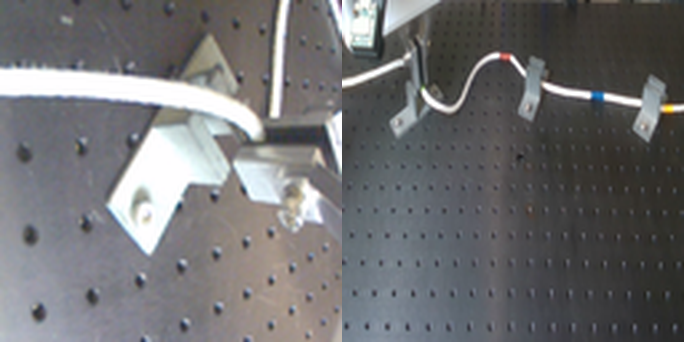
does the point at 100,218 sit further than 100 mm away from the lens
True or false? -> True
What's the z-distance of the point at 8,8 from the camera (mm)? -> Approx. 128 mm
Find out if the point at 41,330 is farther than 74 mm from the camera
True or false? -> True
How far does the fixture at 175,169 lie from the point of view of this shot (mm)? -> Approx. 176 mm
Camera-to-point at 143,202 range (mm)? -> Approx. 162 mm
